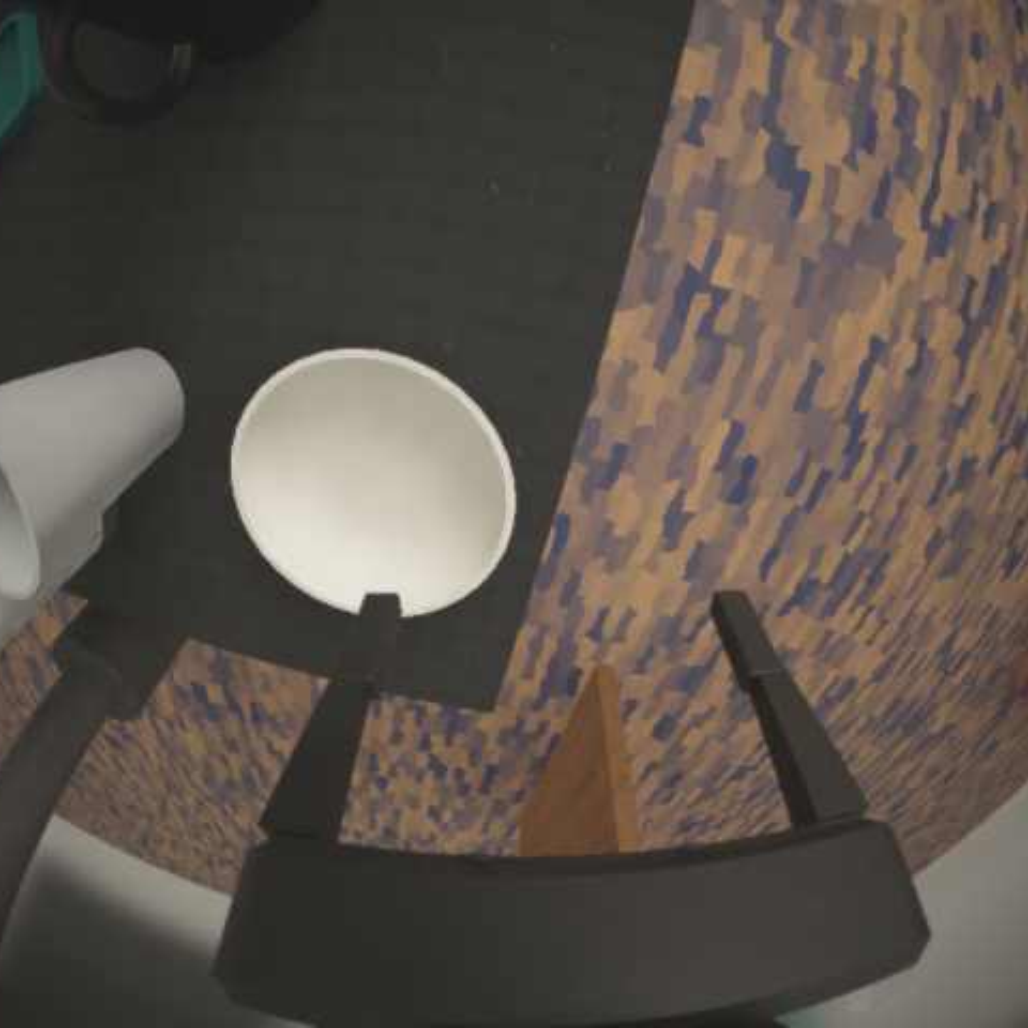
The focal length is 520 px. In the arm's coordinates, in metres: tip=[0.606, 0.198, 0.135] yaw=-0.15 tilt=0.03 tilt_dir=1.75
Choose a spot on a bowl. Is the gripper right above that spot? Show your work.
Bowl: at (373, 480)
Where the gripper would land: (549, 480)
Offset right in the picture ≈ -0.075 m
Offset up in the picture ≈ 0.002 m
Picture right, in the arm's axes = (cos(yaw), sin(yaw)) = (cos(-0.15), sin(-0.15)) = (0.989, -0.149)
Picture up, in the arm's axes = (-sin(yaw), cos(yaw)) = (0.149, 0.989)
Move = offset right × picture right + offset up × picture up = -0.075 × (0.989, -0.149) + 0.002 × (0.149, 0.989) = (-0.074, 0.013) m
New position = tip + move = (0.606, 0.198) + (-0.074, 0.013) = (0.532, 0.211) m
Length of the move = √((-0.074)² + 0.013²) = 0.075 m
Lined up (within 0.02 m)? 0.075 ≥ 0.02, so no
